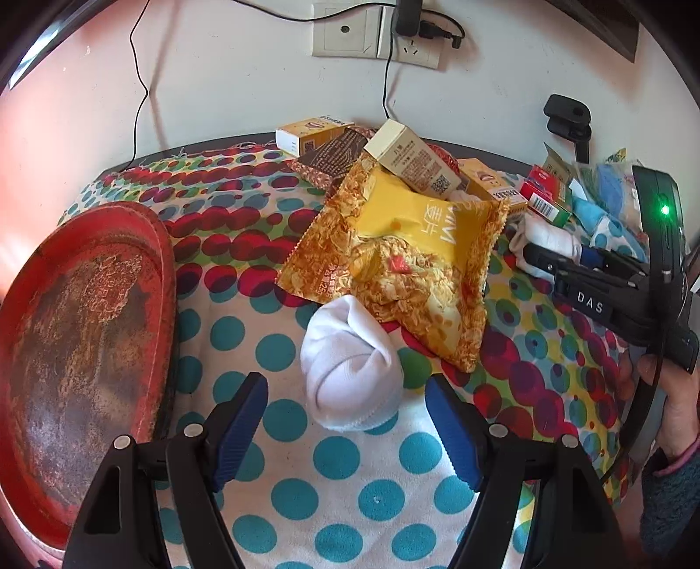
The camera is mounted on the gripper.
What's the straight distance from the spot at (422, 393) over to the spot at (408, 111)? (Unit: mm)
362 mm
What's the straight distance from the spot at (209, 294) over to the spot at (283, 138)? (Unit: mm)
205 mm
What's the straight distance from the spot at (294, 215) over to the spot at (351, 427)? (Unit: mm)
169 mm
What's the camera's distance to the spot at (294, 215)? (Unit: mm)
212 mm
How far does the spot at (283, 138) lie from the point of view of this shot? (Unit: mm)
260 mm
